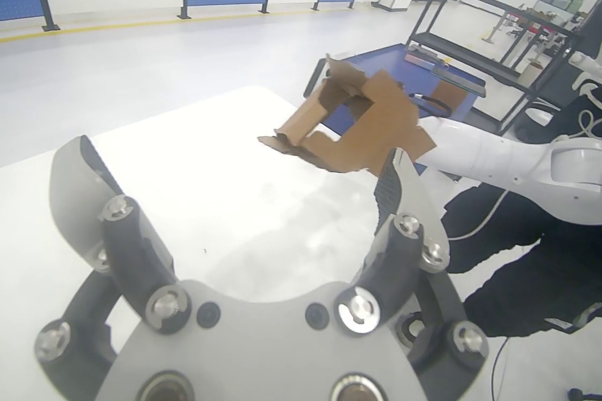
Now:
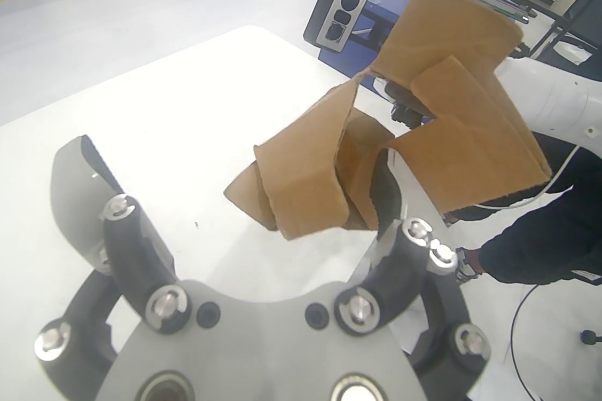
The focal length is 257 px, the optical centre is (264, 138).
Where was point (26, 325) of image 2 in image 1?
hidden
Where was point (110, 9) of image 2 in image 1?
[125, 57]
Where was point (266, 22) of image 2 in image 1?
[266, 79]
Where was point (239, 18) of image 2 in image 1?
[241, 74]
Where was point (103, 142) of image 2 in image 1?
[127, 175]
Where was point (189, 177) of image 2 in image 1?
[200, 210]
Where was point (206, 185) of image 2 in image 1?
[214, 217]
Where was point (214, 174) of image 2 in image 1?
[221, 208]
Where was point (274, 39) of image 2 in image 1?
[275, 98]
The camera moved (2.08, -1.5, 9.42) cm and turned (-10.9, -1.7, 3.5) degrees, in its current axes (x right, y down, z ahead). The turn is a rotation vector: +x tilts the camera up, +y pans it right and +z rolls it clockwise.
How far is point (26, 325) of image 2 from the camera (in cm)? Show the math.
In image 1: hidden, so can't triangulate
Estimated depth ≈ 27.6 cm
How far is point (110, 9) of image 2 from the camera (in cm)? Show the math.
In image 1: (125, 57)
Lens distortion: too large to triangulate
Estimated depth ≈ 203.0 cm
